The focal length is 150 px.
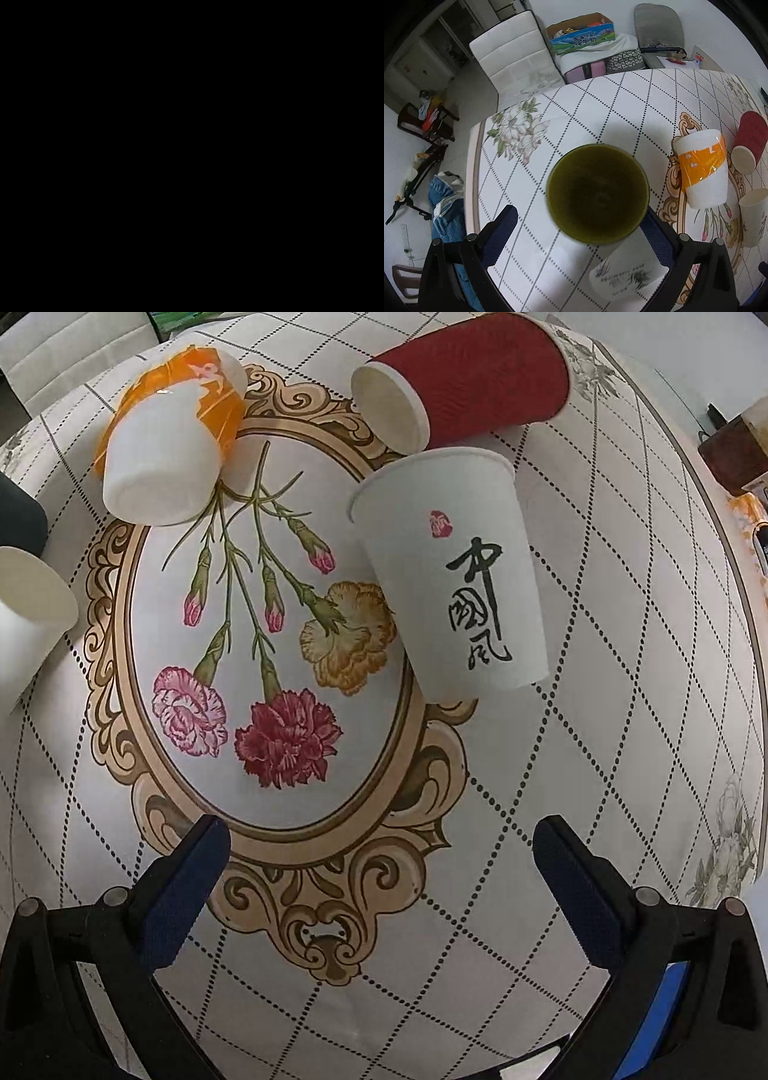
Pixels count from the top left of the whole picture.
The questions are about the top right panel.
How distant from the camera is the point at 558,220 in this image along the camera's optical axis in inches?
3.66

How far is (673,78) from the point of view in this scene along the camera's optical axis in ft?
0.74

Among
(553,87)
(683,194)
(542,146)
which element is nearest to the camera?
(683,194)

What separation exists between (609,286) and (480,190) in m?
0.26

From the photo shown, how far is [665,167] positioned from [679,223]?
8.2 cm

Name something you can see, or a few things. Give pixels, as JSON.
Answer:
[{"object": "dark green cup", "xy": [598, 195]}, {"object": "red ribbed cup", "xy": [750, 142]}, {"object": "orange band", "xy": [701, 172]}, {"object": "plain white cup", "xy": [755, 216]}]

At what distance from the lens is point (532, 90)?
2.249ft

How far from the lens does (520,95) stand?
70.7 cm

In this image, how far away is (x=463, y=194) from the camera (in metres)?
0.59

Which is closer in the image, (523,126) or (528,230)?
(528,230)

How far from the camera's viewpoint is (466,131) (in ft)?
4.49

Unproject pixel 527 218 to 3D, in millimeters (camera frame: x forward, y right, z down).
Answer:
(195, -72, 82)

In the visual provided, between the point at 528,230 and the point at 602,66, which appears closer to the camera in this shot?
the point at 528,230

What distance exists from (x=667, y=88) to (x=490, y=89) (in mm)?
2062

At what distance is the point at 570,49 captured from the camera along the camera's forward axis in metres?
0.58

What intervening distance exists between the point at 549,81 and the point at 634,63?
0.48m

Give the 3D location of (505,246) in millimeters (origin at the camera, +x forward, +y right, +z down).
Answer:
(186, -113, 135)

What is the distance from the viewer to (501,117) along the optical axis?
0.28 metres
